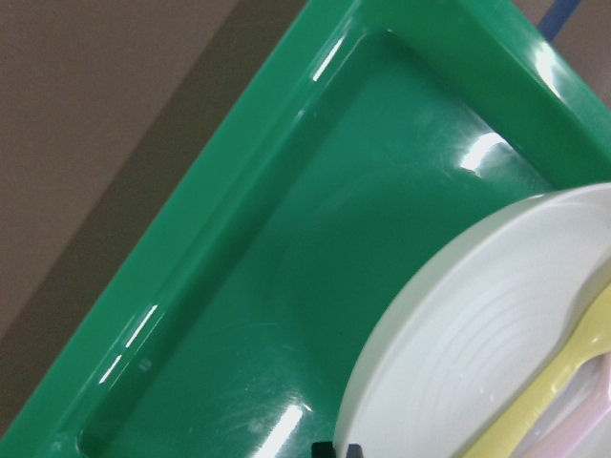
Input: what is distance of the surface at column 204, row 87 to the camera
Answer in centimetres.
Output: 19.7
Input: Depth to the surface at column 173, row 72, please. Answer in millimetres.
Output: 194
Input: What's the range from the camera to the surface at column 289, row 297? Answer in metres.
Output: 0.211
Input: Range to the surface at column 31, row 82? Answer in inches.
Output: 7.2
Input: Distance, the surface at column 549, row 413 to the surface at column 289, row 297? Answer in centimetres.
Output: 12.0
